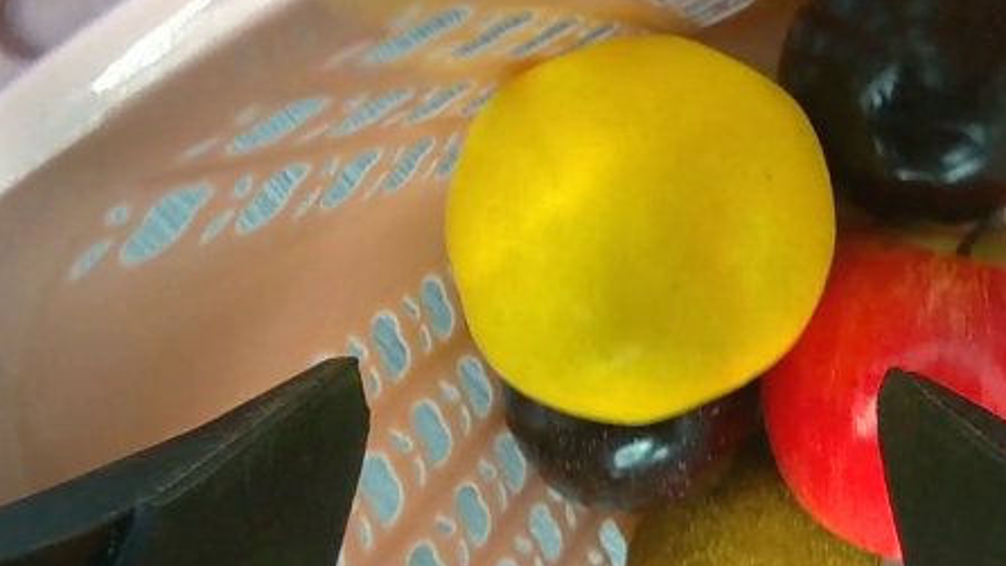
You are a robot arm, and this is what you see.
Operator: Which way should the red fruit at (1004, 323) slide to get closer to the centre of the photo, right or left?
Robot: left
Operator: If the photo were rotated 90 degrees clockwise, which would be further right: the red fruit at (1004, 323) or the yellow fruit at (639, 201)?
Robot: the yellow fruit
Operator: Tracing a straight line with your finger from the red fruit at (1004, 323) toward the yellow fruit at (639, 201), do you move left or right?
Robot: left
